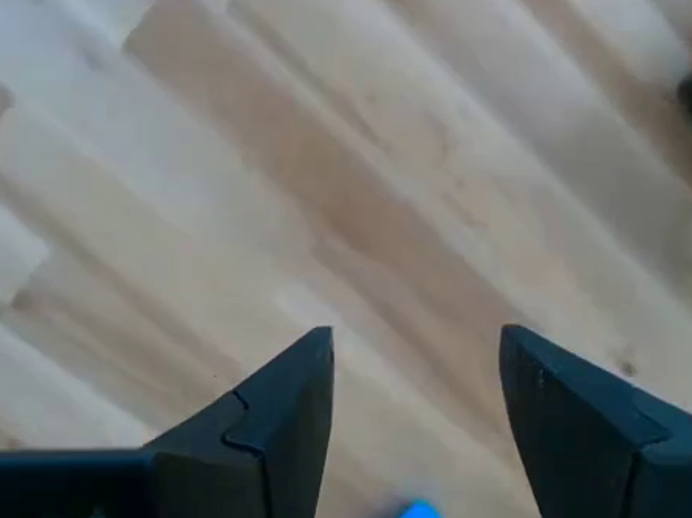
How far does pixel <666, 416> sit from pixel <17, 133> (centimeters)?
about 25 cm

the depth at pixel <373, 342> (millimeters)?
about 248 mm

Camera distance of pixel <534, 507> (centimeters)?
about 27 cm

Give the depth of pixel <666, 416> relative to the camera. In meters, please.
about 0.06 m

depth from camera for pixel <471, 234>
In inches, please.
about 9 in

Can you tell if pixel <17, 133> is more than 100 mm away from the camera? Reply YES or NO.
YES

